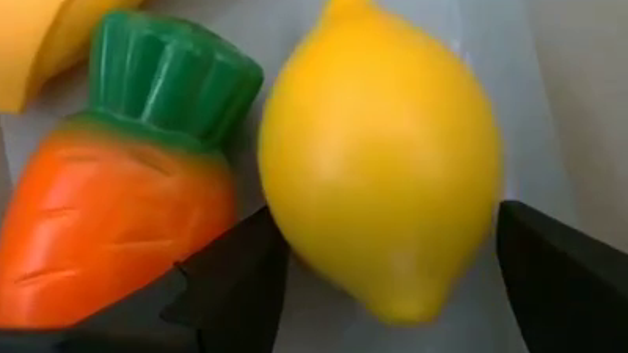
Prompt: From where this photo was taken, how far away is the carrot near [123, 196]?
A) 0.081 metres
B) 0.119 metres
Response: A) 0.081 metres

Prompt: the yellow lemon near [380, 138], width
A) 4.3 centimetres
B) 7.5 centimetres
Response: A) 4.3 centimetres

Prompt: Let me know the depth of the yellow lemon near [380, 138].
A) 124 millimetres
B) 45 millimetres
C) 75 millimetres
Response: C) 75 millimetres

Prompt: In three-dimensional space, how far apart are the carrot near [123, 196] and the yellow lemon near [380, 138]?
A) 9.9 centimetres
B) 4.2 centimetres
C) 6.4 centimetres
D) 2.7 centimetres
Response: B) 4.2 centimetres

